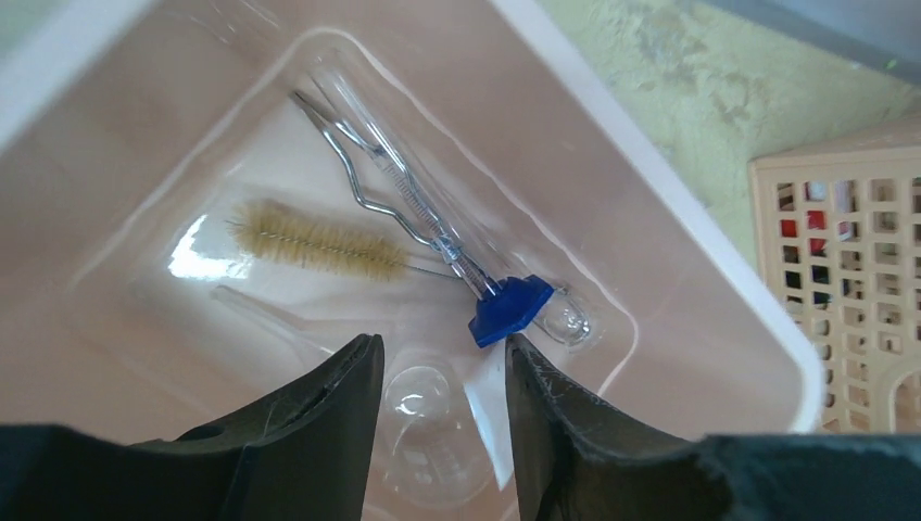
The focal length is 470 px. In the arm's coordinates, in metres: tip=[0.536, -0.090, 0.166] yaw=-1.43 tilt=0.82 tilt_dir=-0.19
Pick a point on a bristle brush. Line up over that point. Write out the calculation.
Bristle brush: pixel (286, 238)
Spot straight below the gripper: (378, 292)
Error right in the image ≈ -0.050 m
Error up in the image ≈ 0.032 m
Image right, in the arm's axes = (cos(yaw), sin(yaw)) = (cos(-1.43), sin(-1.43)) = (0.140, -0.990)
Image up, in the arm's axes = (-sin(yaw), cos(yaw)) = (0.990, 0.140)
Move = error right · image right + error up · image up = -0.050 · (0.140, -0.990) + 0.032 · (0.990, 0.140) = (0.025, 0.054) m
Target = tip + move = (0.536, -0.090) + (0.025, 0.054) = (0.561, -0.036) m
Length of the move = √(0.025² + 0.054²) = 0.060 m
Lined up before moving (within 0.02 m)? 0.060 ≥ 0.02, so no
